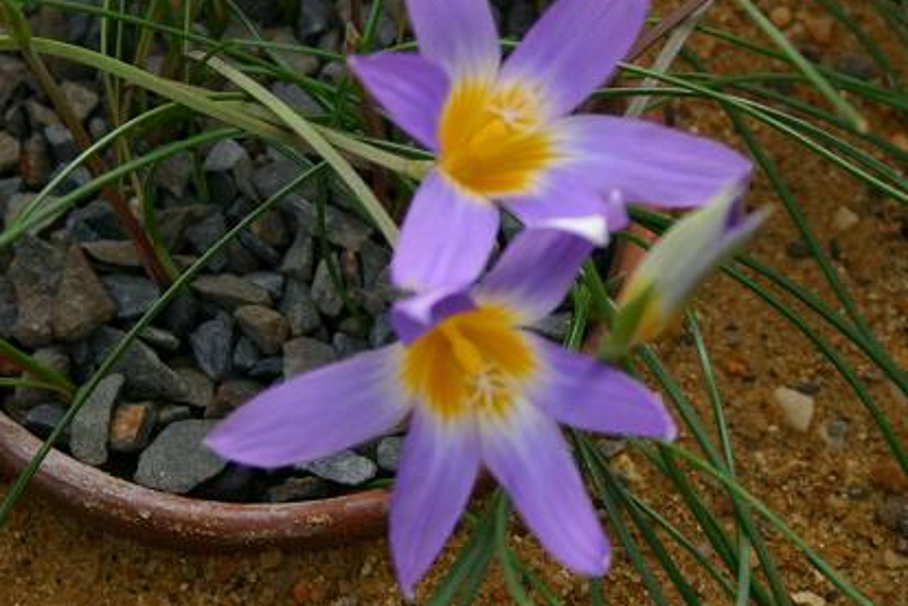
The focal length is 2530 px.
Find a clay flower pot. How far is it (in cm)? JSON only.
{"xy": [69, 470], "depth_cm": 51.2}
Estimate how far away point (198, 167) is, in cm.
54.1
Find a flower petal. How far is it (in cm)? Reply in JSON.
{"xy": [316, 413], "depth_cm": 40.2}
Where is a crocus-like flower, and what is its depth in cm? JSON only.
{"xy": [468, 411], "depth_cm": 41.3}
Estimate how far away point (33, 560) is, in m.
0.542
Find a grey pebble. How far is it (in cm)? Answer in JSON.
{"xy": [95, 422], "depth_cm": 52.2}
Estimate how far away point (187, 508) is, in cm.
50.7
